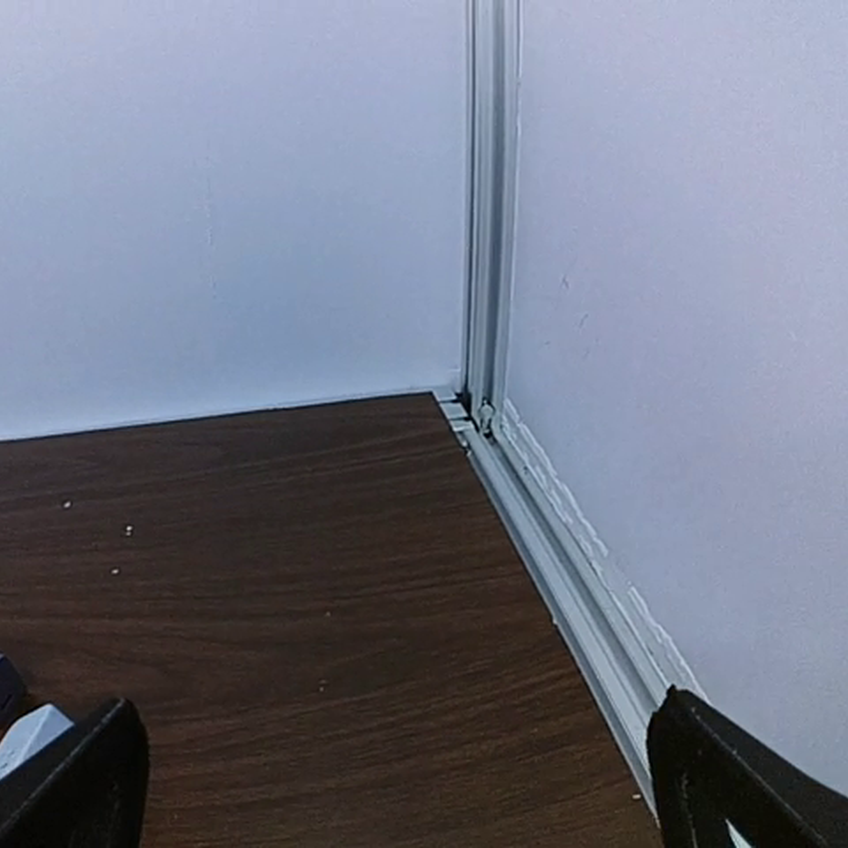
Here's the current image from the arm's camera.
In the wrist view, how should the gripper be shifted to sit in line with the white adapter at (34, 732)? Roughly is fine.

13 centimetres left, 8 centimetres down

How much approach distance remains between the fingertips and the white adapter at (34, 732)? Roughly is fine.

5 centimetres

